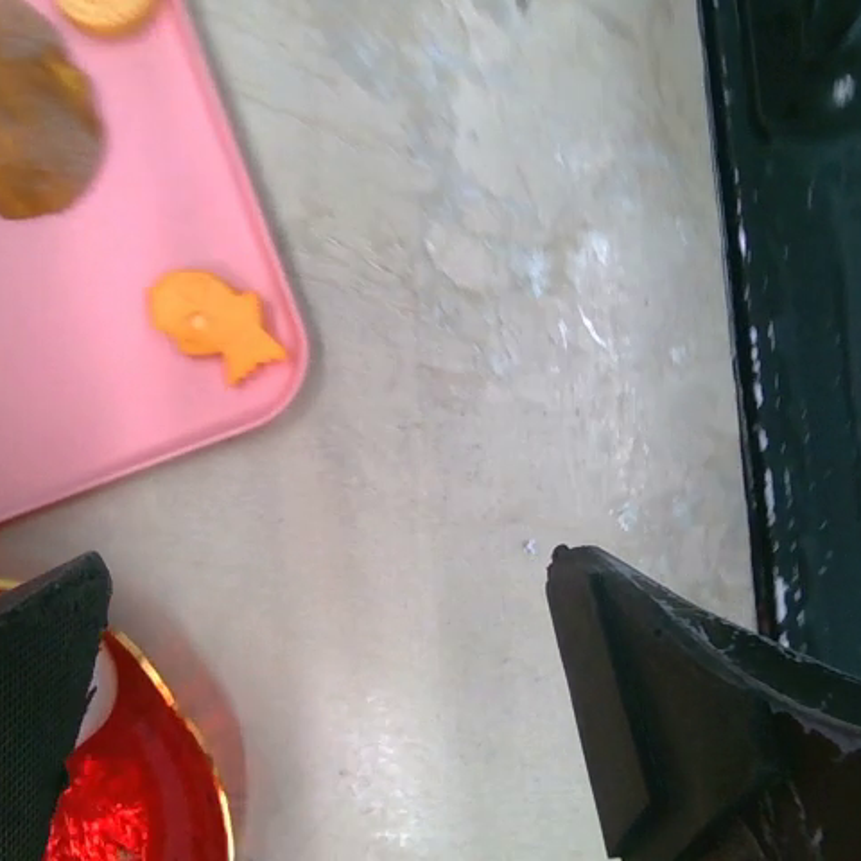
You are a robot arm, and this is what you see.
1. Reading the image line by line, starting at the top like a page of text, which of the fish-shaped biscuit or the brown disc comes later?
The fish-shaped biscuit.
2. If this photo were rotated 90 degrees counterclockwise, would the brown disc be above or below the fish-shaped biscuit?
Below.
3. To pass between the fish-shaped biscuit and the brown disc without going around either, which side of the brown disc should the fingers skim past, right or left?
Right.
4. If y coordinates were measured upward from the bottom edge of the photo, which of the fish-shaped biscuit or the brown disc would have the smaller y?
The fish-shaped biscuit.
